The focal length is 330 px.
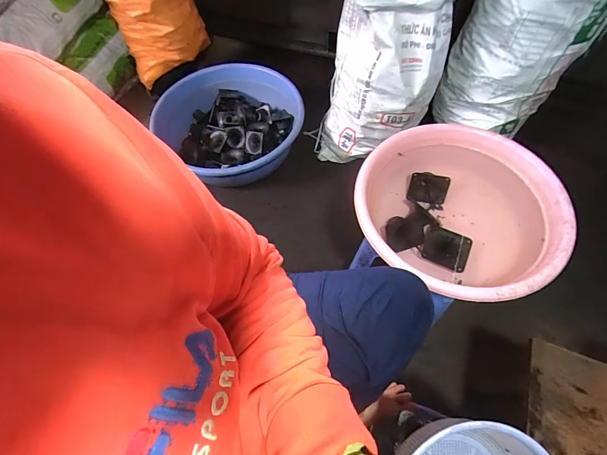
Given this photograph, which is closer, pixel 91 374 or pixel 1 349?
pixel 1 349

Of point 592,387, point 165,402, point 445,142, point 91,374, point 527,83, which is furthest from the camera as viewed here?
point 527,83

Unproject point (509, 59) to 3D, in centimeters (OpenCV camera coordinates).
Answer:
(69.9, -57.0, 112.3)

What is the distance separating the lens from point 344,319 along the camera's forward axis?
0.447m

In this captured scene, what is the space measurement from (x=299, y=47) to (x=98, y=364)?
2.097 metres

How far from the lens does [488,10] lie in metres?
1.133

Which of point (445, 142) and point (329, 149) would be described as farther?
point (329, 149)

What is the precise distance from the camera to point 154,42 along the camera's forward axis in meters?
1.462

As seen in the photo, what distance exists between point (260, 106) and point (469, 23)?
0.905 meters

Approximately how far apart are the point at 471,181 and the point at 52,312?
853 millimetres

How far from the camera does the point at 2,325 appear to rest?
0.400 feet

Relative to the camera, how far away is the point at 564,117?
4.235 ft

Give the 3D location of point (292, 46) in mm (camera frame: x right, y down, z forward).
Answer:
(-64, -1063, 1937)

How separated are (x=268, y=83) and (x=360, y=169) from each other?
1029mm

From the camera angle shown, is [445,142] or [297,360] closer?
[297,360]

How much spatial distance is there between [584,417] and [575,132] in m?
1.146

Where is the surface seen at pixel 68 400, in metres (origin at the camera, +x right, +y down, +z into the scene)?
(-0.100, 0.073, 0.140)

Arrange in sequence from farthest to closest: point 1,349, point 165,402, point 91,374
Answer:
point 165,402 → point 91,374 → point 1,349

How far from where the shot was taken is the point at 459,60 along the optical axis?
4.177 ft

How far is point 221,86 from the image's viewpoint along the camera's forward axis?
1647 millimetres

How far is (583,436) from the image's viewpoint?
0.588 m

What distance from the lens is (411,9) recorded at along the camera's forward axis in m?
1.004

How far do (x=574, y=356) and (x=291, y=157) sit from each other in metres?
1.249
